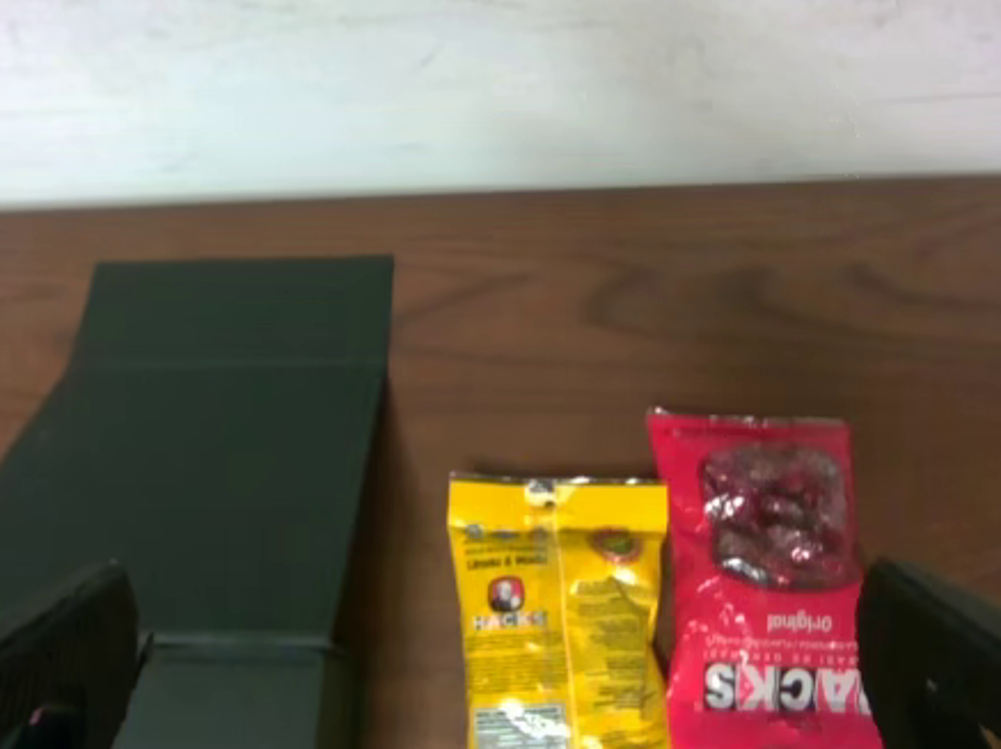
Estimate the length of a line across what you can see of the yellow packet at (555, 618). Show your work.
Real span ~ 9.4 cm
Edge pixels: (462, 619), (654, 617)
Span in pixels = sqrt((654 - 462)**2 + (619 - 617)**2) = 192 px
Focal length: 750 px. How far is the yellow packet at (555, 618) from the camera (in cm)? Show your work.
Depth = focal length * real span / span in pixels = 750 * 9.4 / 192 = 36.7 cm
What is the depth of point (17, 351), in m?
0.468
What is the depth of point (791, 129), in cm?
48.1
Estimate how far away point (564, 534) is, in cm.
37.8
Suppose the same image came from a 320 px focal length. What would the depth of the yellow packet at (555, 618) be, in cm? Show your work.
Depth = focal length * real span / span in pixels = 320 * 9.4 / 192 = 15.7 cm
